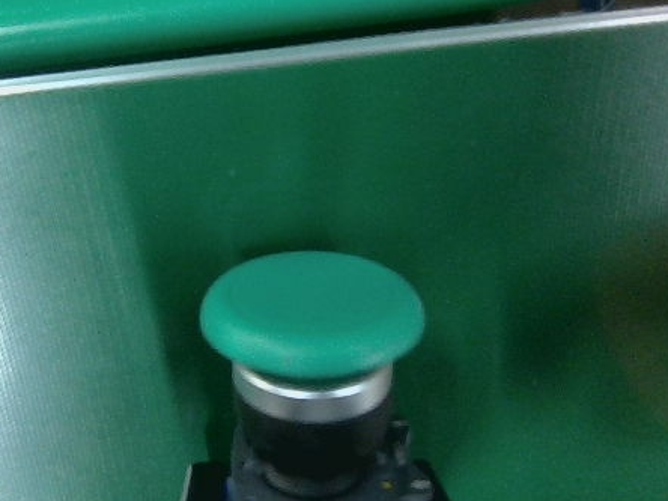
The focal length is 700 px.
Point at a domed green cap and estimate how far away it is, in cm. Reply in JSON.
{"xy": [300, 315], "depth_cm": 12.5}
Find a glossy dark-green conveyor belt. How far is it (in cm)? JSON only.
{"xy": [2, 387], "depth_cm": 14.6}
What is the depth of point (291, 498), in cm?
13.0
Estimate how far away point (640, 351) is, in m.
0.151
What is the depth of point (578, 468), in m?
0.161
